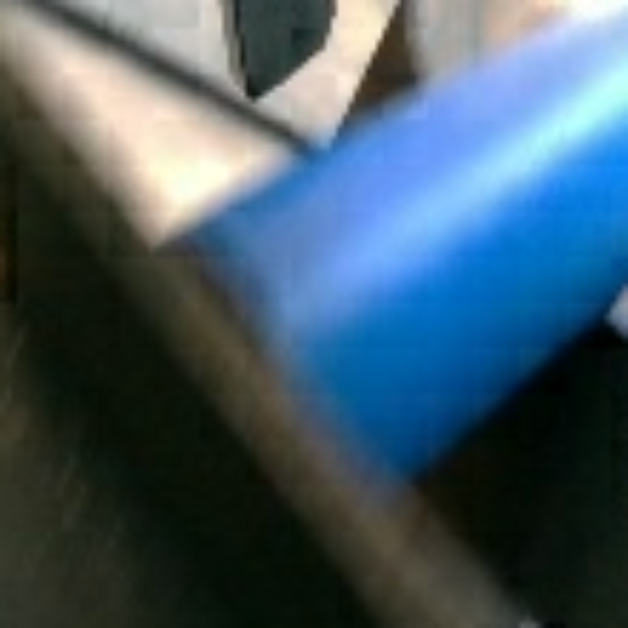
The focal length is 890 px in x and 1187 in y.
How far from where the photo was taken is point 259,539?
4.45 inches

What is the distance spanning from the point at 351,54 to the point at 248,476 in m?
0.41

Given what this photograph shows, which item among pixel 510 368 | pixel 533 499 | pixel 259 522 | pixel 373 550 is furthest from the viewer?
pixel 533 499

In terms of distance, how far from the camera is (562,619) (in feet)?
0.58

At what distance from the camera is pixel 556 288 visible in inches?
5.34

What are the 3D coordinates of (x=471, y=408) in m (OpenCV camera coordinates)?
(0.023, 0.010, 0.130)

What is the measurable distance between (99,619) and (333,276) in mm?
46

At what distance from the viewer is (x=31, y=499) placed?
0.426ft

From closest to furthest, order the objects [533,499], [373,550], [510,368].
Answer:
1. [373,550]
2. [510,368]
3. [533,499]

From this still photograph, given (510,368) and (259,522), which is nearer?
(259,522)

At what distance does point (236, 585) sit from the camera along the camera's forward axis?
124 mm

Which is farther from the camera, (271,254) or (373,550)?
(271,254)

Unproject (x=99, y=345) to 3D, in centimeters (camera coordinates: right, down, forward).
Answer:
(-3.1, 0.4, 13.6)

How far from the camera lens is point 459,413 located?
0.420ft

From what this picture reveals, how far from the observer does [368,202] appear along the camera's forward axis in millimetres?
120

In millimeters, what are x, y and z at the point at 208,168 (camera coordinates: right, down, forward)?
(-36, -38, 322)

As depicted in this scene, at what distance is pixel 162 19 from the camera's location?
37.5 cm

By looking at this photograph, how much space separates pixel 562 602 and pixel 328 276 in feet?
0.31

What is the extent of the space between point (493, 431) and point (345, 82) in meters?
0.33

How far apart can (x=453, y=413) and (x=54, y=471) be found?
0.198 ft

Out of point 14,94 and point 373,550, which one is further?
point 14,94

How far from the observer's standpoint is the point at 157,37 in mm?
371

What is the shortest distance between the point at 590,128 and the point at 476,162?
0.03m
